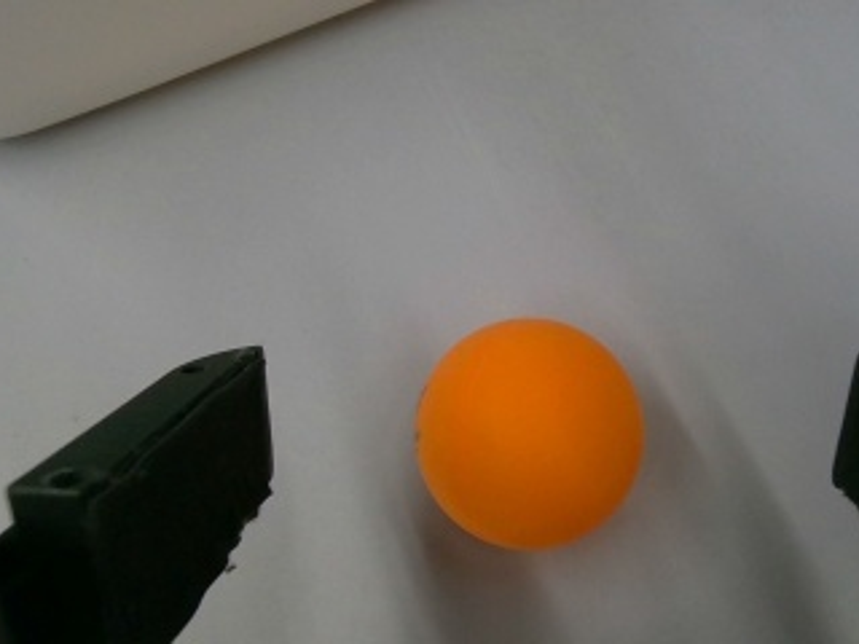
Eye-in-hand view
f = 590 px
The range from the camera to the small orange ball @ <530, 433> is 9 cm.
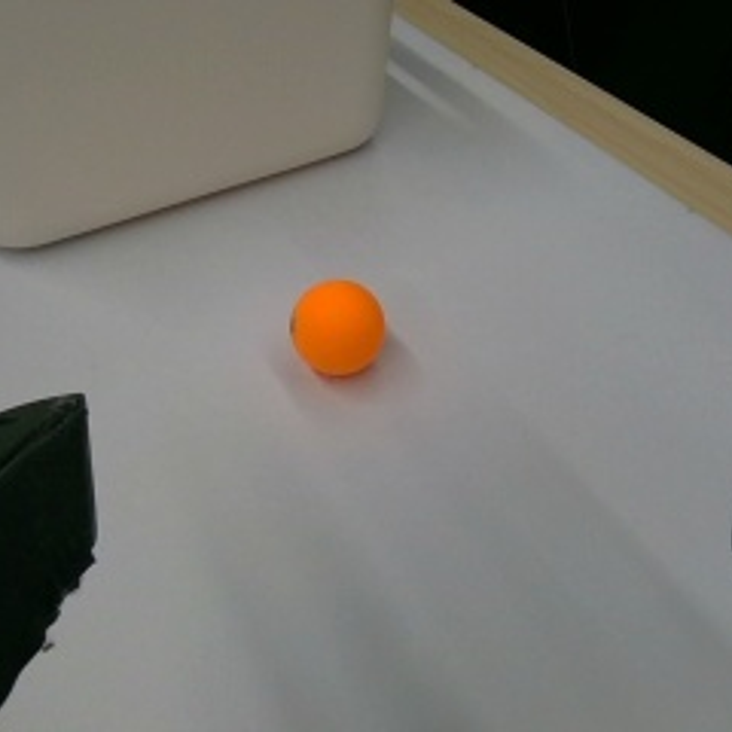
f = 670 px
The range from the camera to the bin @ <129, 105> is 31 cm.
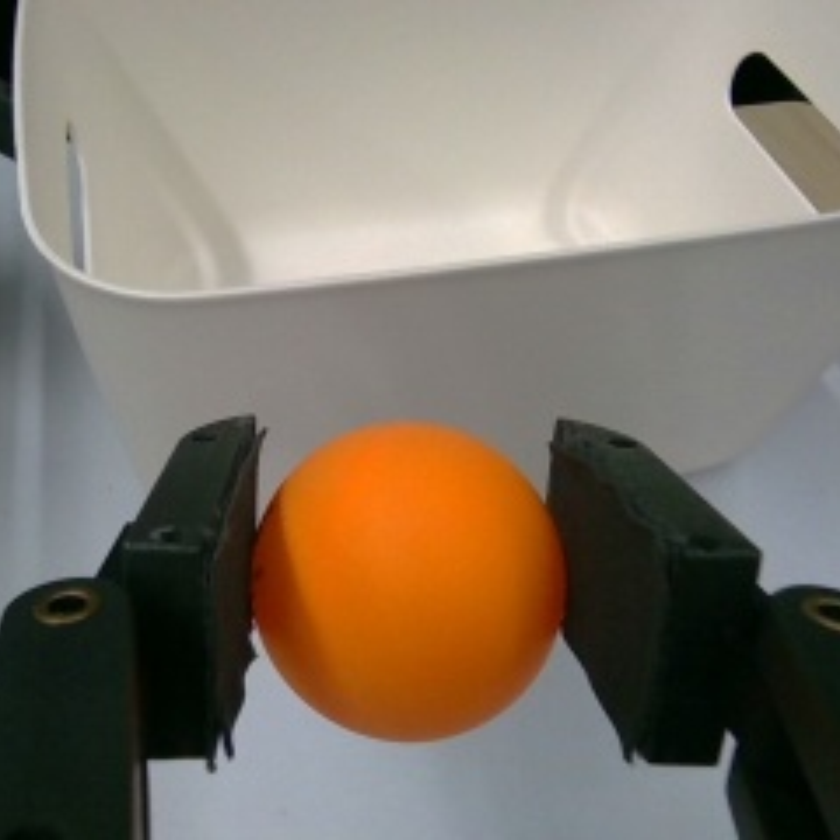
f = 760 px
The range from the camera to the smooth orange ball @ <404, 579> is 8 cm.
